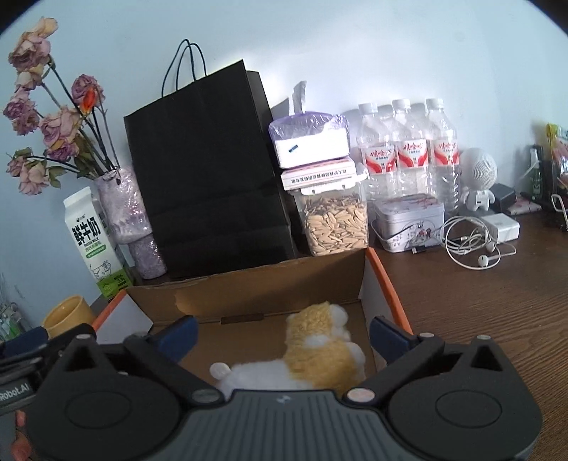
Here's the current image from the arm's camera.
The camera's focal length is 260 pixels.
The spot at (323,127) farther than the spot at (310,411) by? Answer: 27cm
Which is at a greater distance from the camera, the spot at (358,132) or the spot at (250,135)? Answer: the spot at (358,132)
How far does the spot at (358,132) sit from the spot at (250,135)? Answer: 19cm
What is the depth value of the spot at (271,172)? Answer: 37cm
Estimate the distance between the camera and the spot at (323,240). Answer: 41cm
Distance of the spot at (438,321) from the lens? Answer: 24cm
